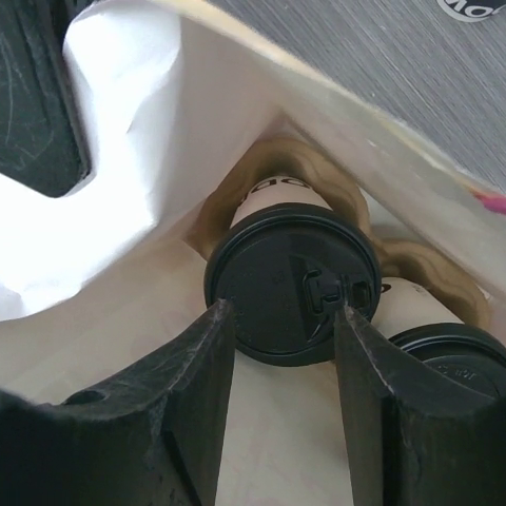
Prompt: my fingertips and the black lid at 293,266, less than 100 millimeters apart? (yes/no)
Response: yes

